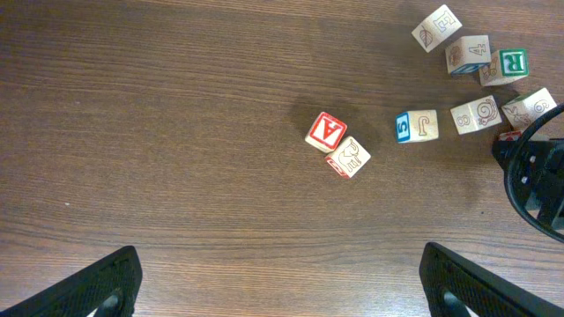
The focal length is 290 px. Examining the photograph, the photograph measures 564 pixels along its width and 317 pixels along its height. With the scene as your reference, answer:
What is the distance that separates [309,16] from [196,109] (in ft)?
0.552

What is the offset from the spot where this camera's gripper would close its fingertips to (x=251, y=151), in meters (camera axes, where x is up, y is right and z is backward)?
(0.043, -0.033, -0.216)

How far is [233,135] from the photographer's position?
0.312 meters

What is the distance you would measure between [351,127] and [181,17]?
227 mm

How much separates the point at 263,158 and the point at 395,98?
165 millimetres

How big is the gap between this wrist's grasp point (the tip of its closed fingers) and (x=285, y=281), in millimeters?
228

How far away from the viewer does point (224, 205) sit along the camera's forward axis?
1.000 feet

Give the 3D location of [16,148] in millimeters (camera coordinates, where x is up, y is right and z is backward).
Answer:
(12, -280, -297)

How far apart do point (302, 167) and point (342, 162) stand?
4.7 cm

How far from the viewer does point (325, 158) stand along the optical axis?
30.7cm

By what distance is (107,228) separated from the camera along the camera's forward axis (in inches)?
11.65

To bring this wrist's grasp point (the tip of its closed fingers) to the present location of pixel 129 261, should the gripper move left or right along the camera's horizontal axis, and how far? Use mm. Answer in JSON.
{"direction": "left", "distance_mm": 47}

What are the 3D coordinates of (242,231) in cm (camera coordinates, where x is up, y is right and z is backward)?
(-7.6, -4.3, -30.4)

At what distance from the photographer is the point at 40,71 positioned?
1.001ft

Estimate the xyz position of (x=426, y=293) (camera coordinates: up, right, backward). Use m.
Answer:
(-0.044, 0.047, -0.093)

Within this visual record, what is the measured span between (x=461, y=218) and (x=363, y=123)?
0.153 meters

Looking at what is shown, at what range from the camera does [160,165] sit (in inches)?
11.99

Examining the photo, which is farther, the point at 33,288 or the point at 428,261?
the point at 33,288

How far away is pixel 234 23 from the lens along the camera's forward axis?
1.057 feet

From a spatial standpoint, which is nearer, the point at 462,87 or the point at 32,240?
the point at 32,240

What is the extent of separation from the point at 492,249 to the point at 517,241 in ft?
0.105

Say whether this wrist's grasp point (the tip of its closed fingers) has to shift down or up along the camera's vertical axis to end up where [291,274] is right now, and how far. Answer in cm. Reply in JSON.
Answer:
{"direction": "down", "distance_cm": 8.8}

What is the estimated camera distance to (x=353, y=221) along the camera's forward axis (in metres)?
0.312

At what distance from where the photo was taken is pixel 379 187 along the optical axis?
0.316 meters

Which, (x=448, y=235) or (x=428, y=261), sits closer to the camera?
(x=428, y=261)
